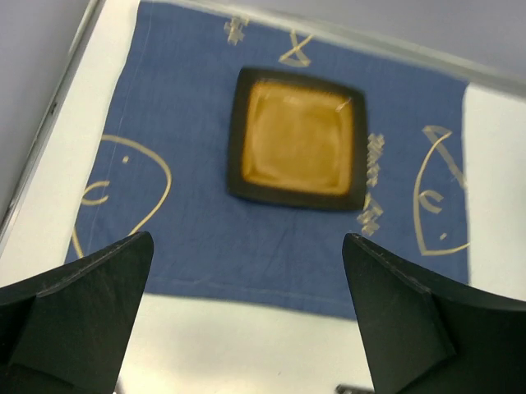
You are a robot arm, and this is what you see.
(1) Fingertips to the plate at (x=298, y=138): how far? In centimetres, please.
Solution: The plate at (x=298, y=138) is located 33.7 cm from the end effector's fingertips.
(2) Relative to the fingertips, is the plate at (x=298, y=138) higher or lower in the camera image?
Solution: In the camera image, the plate at (x=298, y=138) appears higher than the fingertips.
